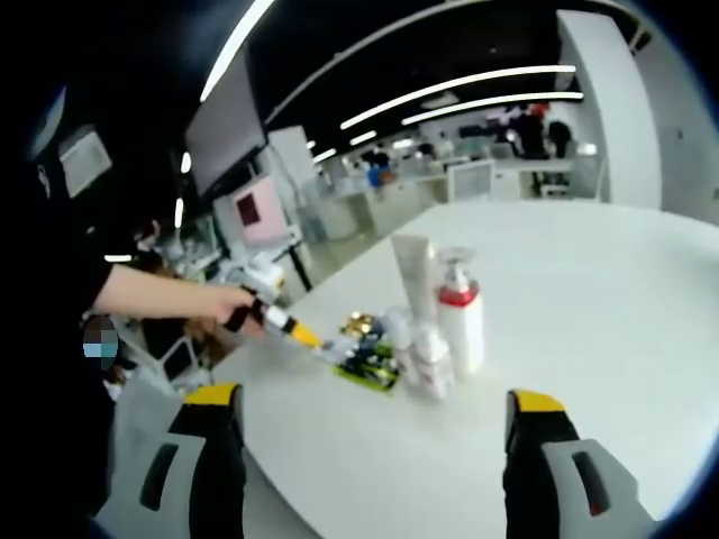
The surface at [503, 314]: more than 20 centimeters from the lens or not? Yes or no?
yes

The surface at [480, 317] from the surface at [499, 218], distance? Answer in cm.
Looks like 65.3 centimeters.

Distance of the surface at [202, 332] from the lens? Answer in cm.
128.8 centimeters.

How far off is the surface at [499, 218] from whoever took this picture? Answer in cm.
About 74.3 centimeters.

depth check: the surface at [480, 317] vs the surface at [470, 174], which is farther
The surface at [470, 174] is farther.

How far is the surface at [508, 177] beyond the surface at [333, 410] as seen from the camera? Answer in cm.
The surface at [508, 177] is farther by 154.4 centimeters.

